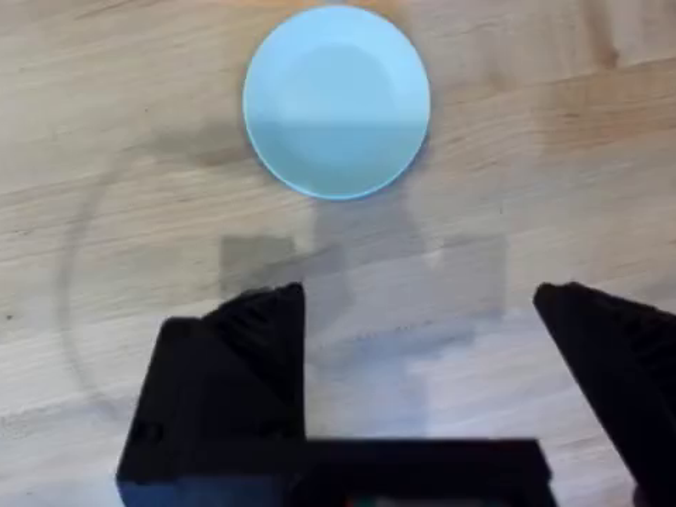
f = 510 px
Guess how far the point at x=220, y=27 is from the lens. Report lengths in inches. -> 12.1
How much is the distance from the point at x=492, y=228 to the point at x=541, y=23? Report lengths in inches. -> 5.2
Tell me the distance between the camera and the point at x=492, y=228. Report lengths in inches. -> 13.6
